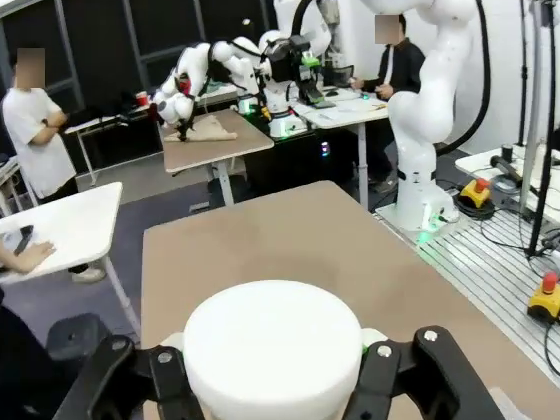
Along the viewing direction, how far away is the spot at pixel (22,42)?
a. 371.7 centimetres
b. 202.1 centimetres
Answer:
a. 371.7 centimetres
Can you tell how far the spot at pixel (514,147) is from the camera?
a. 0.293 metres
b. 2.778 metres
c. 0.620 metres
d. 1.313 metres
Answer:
d. 1.313 metres
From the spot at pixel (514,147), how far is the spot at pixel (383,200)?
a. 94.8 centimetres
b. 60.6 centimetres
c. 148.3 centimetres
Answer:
c. 148.3 centimetres
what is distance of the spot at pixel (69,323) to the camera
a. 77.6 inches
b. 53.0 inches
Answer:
b. 53.0 inches
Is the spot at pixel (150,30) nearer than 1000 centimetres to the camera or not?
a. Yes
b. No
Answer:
a. Yes
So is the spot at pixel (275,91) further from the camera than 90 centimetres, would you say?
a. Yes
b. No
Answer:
a. Yes
